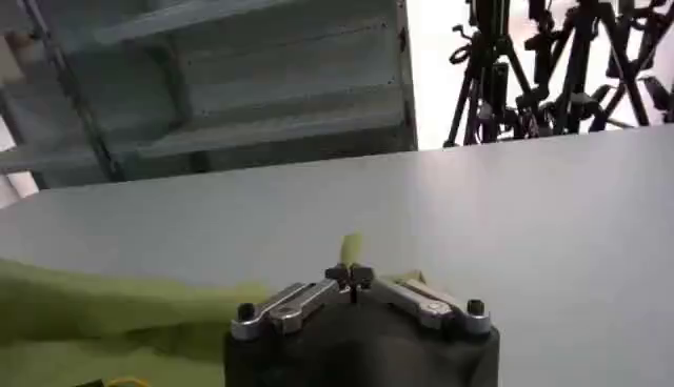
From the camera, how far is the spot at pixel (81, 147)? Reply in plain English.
The spot at pixel (81, 147) is at a depth of 138 cm.
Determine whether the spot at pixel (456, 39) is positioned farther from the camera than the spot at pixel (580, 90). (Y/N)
Y
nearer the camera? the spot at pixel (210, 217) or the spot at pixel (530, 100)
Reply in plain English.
Comparing the spot at pixel (210, 217) with the spot at pixel (530, 100), the nearer to the camera is the spot at pixel (210, 217).
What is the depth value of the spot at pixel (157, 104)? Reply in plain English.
The estimated depth of the spot at pixel (157, 104) from the camera is 134 cm.
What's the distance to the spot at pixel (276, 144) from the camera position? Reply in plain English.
The spot at pixel (276, 144) lies at roughly 144 cm from the camera.
